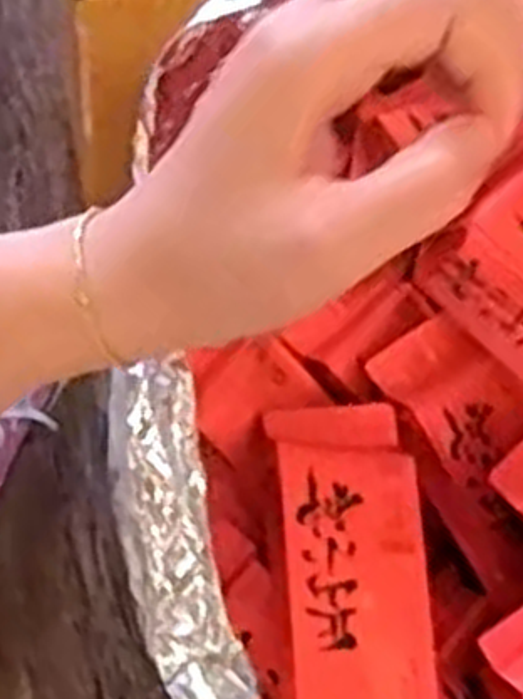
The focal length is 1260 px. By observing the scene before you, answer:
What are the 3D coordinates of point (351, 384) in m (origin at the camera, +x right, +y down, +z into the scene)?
(0.036, 0.014, 0.516)

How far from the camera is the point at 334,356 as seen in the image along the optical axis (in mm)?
516

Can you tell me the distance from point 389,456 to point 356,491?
0.021 meters

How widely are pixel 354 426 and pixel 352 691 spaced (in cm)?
9.9

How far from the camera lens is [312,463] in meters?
0.477

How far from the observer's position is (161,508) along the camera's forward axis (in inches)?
15.72

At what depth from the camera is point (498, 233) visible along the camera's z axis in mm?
299

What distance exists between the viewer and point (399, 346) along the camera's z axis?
51.3cm

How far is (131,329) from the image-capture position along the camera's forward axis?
0.319m

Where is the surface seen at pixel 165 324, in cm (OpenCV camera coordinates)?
(-2.4, -0.6, 31.4)

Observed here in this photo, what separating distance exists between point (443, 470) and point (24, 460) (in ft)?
1.302

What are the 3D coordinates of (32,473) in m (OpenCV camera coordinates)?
(-0.151, 0.082, 0.827)

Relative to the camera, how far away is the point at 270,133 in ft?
0.981

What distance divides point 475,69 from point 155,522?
17.5 centimetres

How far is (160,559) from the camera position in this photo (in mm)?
398

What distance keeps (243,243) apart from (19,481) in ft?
1.837

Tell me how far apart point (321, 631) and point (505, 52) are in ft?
0.767

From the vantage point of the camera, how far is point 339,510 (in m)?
0.475
